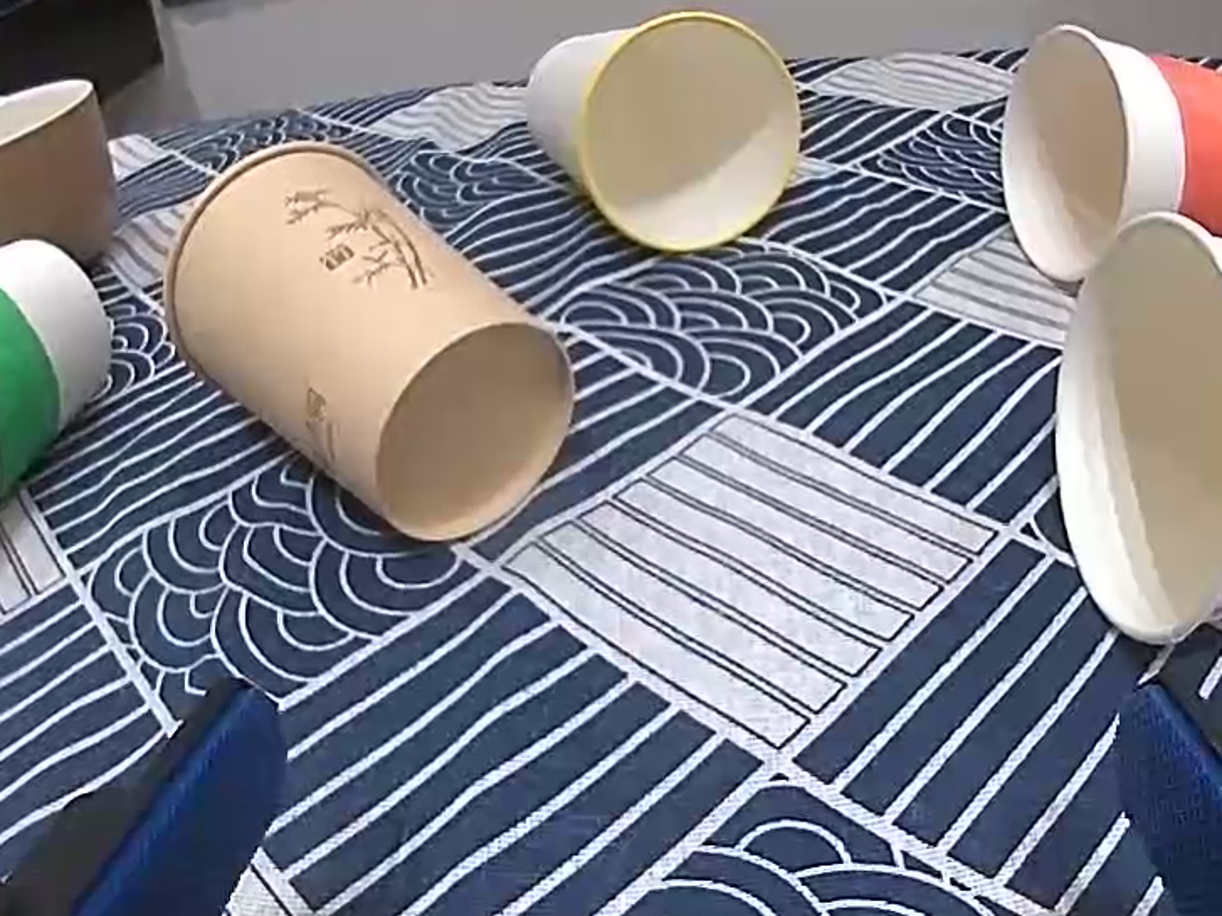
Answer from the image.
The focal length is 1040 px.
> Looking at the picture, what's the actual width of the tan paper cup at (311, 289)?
Around 2.1 in, I'd say.
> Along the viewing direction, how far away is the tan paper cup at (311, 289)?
7.9 in.
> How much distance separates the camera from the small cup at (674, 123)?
Close to 12.2 in.
